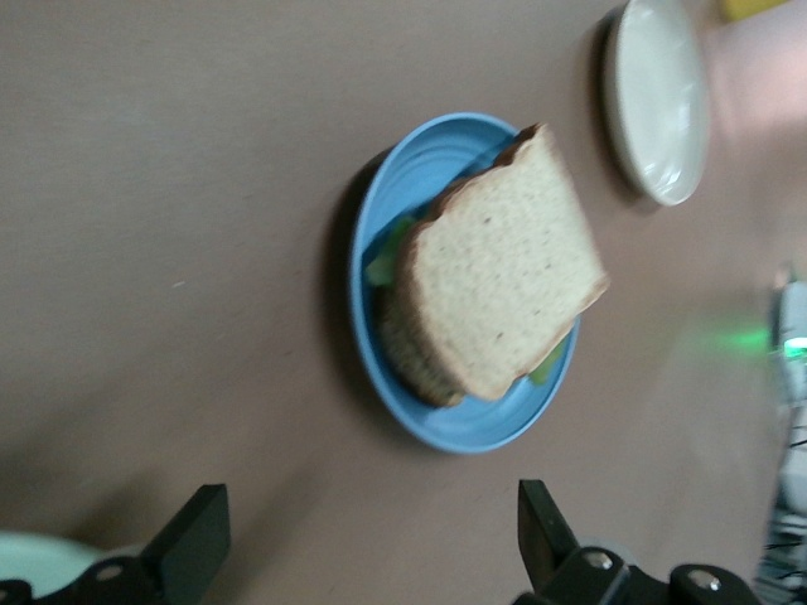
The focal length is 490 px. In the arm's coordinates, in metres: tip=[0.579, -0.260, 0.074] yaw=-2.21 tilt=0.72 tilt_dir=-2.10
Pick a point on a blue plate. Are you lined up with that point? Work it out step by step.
Blue plate: pixel (455, 145)
Spot straight below the gripper: (264, 439)
Error right in the image ≈ 0.122 m
Error up in the image ≈ 0.158 m
Image right, in the arm's axes = (cos(yaw), sin(yaw)) = (cos(-2.21), sin(-2.21)) = (-0.597, -0.803)
Image up, in the arm's axes = (-sin(yaw), cos(yaw)) = (0.803, -0.597)
Move = error right · image right + error up · image up = 0.122 · (-0.597, -0.803) + 0.158 · (0.803, -0.597) = (0.054, -0.192) m
Goal = tip + move = (0.579, -0.260) + (0.054, -0.192) = (0.633, -0.452) m
Distance to move = √(0.054² + (-0.192)²) = 0.199 m
Lined up (within 0.02 m)? 0.199 ≥ 0.02, so no
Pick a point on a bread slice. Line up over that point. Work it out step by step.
Bread slice: pixel (497, 274)
Spot straight below the gripper: (264, 439)
Error right in the image ≈ 0.109 m
Error up in the image ≈ 0.077 m
Image right, in the arm's axes = (cos(yaw), sin(yaw)) = (cos(-2.21), sin(-2.21)) = (-0.597, -0.803)
Image up, in the arm's axes = (-sin(yaw), cos(yaw)) = (0.803, -0.597)
Move = error right · image right + error up · image up = 0.109 · (-0.597, -0.803) + 0.077 · (0.803, -0.597) = (-0.003, -0.133) m
Goal = tip + move = (0.579, -0.260) + (-0.003, -0.133) = (0.576, -0.393) m
Distance to move = √((-0.003)² + (-0.133)²) = 0.133 m
Lined up to begin with (within 0.02 m)? 0.133 ≥ 0.02, so no
